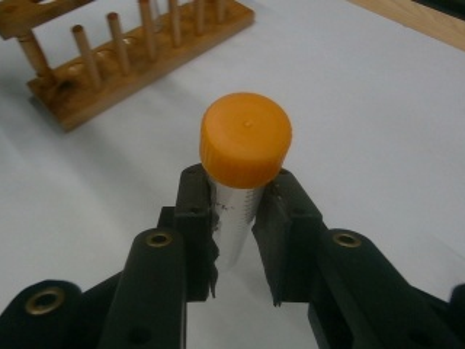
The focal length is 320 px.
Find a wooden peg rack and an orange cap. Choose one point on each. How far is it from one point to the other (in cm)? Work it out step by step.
Wooden peg rack: at (80, 87), depth ≈ 28.4 cm
Orange cap: at (244, 143), depth ≈ 5.5 cm
Difference in the image plane ≈ 13.8 cm
Depth difference = 28.4 - 5.5 = 22.9 cm
Straight-line distance = sqrt(difference in the image plane^2 + depth difference^2) = sqrt(13.8^2 + 22.9^2) = 26.7 cm
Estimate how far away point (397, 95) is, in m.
0.293
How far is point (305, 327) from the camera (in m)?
0.187
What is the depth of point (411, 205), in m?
0.230
